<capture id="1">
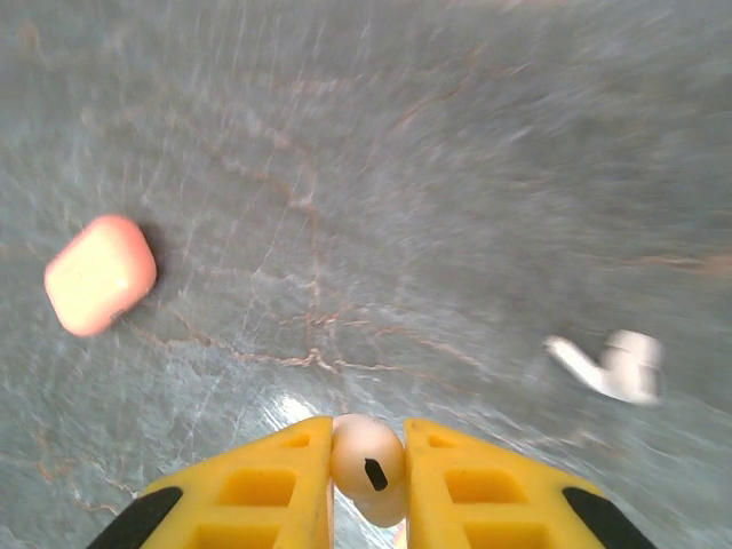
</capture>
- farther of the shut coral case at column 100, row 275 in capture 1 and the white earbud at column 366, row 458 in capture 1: The shut coral case.
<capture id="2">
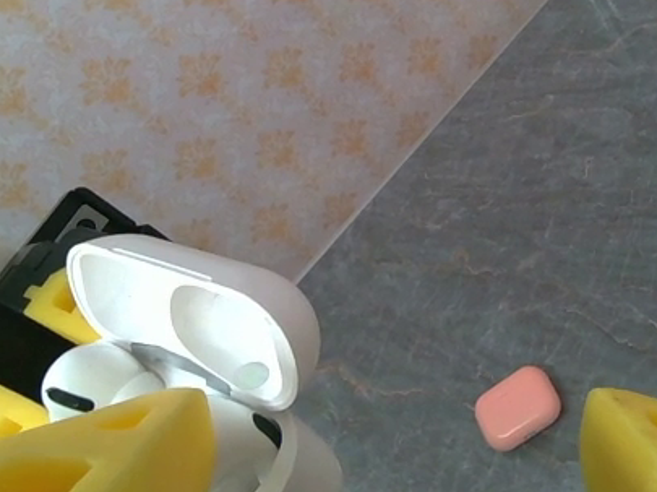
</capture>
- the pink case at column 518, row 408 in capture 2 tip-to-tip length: 6.1 centimetres.
